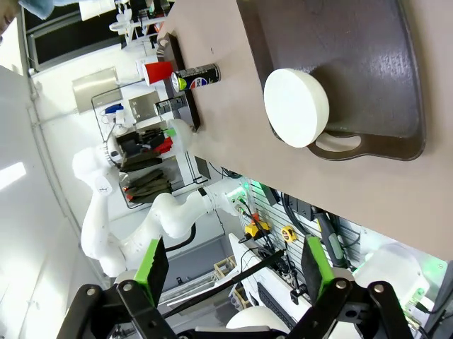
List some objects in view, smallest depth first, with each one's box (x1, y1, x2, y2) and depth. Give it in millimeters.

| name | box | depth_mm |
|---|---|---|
| dark brown tray | [237, 0, 425, 160] | 249 |
| white bowl | [264, 69, 329, 148] | 315 |
| black soda can | [171, 64, 220, 92] | 574 |
| yellow tape measure | [281, 226, 297, 242] | 872 |
| dark brown tray | [156, 33, 200, 131] | 884 |
| red cup | [142, 61, 173, 85] | 923 |
| black keyboard | [257, 282, 296, 330] | 1211 |

